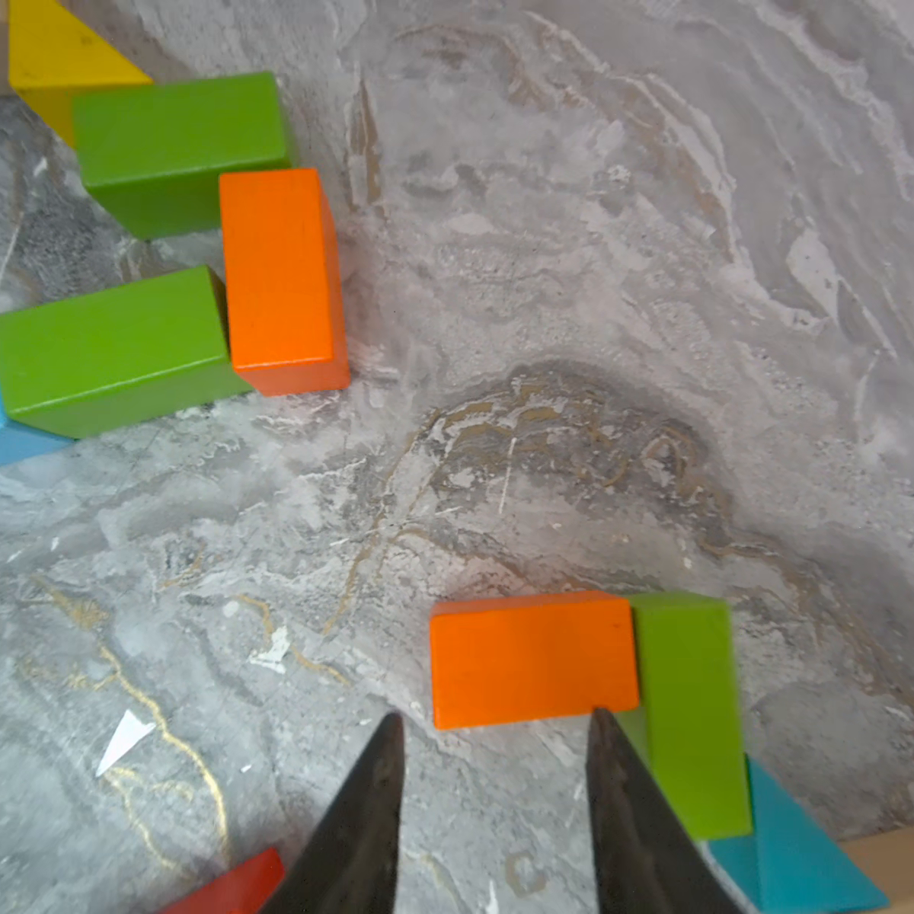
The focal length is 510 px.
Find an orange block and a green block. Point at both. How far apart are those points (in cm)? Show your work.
Orange block: at (528, 658), depth ≈ 14.7 cm
Green block: at (107, 359), depth ≈ 14.6 cm
Gap across the image ≈ 14.5 cm
Depth gap = 14.7 - 14.6 = 0.1 cm
Total distance = sqrt(gap across the image^2 + depth gap^2) = sqrt(14.5^2 + 0.1^2) = 14.5 cm
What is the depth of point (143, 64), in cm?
19.2
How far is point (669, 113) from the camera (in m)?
0.22
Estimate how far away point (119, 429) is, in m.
0.17
